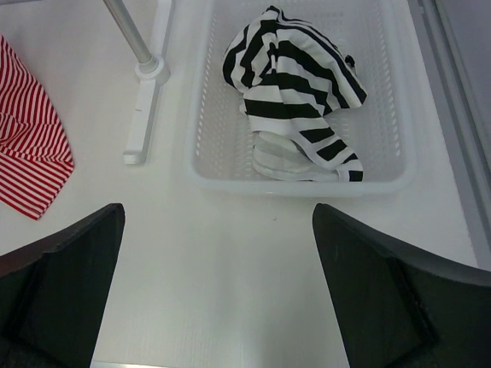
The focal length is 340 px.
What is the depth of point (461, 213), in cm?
42.8
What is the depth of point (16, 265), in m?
0.08
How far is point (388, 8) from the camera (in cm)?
45.7
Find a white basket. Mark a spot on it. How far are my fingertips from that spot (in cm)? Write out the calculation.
Where the fingertips would meet: pixel (217, 210), depth: about 14.9 cm
White basket: pixel (347, 4), depth: about 52.1 cm
Ahead = object depth - fingertip depth = 52.1 - 14.9 = 37.2 cm
Right of the fingertips: about 20.1 cm
Down from the fingertips: about -27.4 cm
Distance = sqrt(ahead^2 + right^2 + down^2) = sqrt(37.2^2 + 20.1^2 + (-27.4)^2) = 50.4 cm
